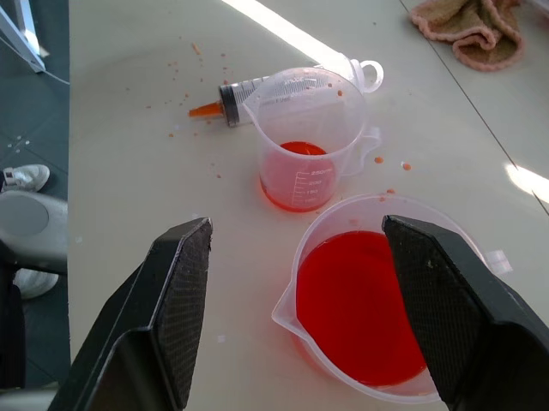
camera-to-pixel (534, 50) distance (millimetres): 380
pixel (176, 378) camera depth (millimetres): 65
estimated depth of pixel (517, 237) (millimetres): 283
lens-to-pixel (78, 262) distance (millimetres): 260
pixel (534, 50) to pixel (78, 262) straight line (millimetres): 514
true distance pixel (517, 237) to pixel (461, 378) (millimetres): 278
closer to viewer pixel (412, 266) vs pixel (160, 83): pixel (412, 266)
